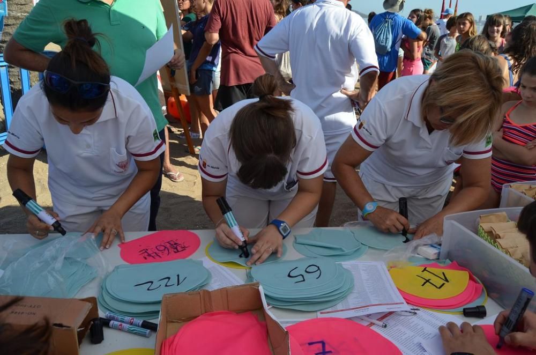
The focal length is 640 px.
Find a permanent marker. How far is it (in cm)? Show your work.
Pixel: (515, 314)
Opposite edges: (497, 348), (529, 289)
Size in pixels = √((529 - 497)² + (348 - 289)²) = 67 px
Actual size ≈ 12.4 cm
Depth = focal length × actual size / size in pixels = 640 × 12.4 / 67 = 118.4 cm
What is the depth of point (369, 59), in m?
2.063
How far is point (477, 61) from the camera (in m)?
1.458
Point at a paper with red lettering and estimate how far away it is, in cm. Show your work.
Pixel: (161, 246)
Opposite edges: (121, 253), (200, 240)
Size in pixels = √((200 - 121)² + (253 - 240)²) = 80 px
Actual size ≈ 19.0 cm
Depth = focal length × actual size / size in pixels = 640 × 19.0 / 80 = 152.0 cm
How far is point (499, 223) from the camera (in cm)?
146.5
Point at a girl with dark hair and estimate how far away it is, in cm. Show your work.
Pixel: (86, 143)
Opposite edges: (65, 23), (106, 246)
Size in pixels = √((106 - 65)² + (246 - 23)²) = 227 px
Actual size ≈ 55.1 cm
Depth = focal length × actual size / size in pixels = 640 × 55.1 / 227 = 155.3 cm
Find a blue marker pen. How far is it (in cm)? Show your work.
Pixel: (233, 224)
Opposite edges: (220, 197), (248, 257)
Size in pixels = √((248 - 220)² + (257 - 197)²) = 66 px
Actual size ≈ 15.4 cm
Depth = focal length × actual size / size in pixels = 640 × 15.4 / 66 = 149.3 cm
